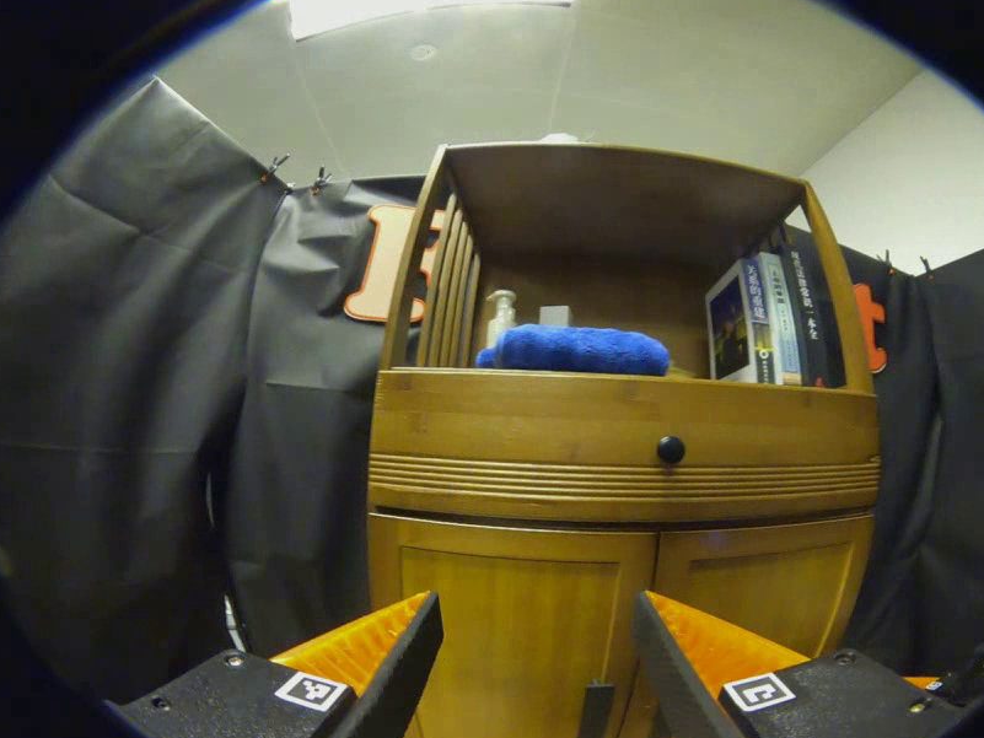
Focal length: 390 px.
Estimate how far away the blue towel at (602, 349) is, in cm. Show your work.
Real size ≈ 16.8 cm
Edge pixels: (497, 345), (668, 353)
Size in the image = √((668 - 497)² + (353 - 345)²) = 171 px
Depth = focal length × real size / size in the image = 390 × 16.8 / 171 = 38.3 cm
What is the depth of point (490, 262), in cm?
73.6
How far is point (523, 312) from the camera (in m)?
0.717
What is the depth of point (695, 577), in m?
0.321
